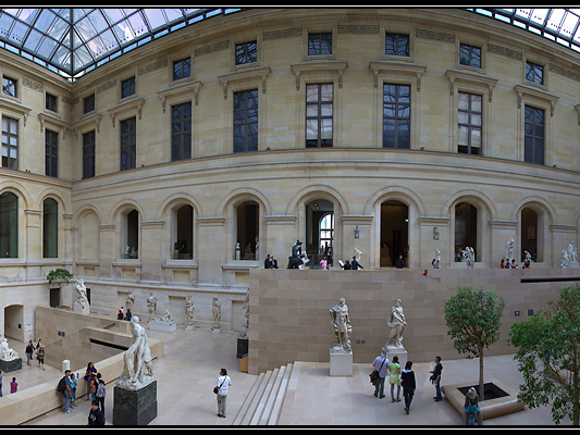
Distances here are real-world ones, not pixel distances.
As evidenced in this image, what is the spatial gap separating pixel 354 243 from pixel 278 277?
7378mm

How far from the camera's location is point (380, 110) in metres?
24.2

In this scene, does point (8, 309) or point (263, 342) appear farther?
point (8, 309)

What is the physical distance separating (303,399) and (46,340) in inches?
853

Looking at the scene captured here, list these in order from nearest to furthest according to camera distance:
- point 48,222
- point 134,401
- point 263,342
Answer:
1. point 134,401
2. point 263,342
3. point 48,222

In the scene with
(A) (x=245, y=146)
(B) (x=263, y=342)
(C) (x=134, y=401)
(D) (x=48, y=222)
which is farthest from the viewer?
(D) (x=48, y=222)

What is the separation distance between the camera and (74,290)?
29.7 m

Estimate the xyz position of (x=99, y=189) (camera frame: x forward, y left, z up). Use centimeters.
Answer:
(3065, 1317, 191)

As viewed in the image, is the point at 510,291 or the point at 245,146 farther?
the point at 245,146

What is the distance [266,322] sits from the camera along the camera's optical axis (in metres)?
17.2

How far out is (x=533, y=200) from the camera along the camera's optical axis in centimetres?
2663

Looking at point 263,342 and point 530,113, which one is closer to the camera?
point 263,342

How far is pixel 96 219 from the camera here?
1234 inches

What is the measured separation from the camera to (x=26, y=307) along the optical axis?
28.5 meters

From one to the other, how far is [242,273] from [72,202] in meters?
15.9

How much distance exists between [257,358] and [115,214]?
56.2ft

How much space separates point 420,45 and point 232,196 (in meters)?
13.0

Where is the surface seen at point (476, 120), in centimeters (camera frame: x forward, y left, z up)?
(2583, -1040, 547)

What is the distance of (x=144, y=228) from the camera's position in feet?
91.1

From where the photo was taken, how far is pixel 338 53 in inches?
951

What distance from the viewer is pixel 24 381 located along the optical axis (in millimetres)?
21300

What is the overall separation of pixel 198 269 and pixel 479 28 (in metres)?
20.5

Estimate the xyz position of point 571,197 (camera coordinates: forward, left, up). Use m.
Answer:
(28.34, -17.16, 1.23)
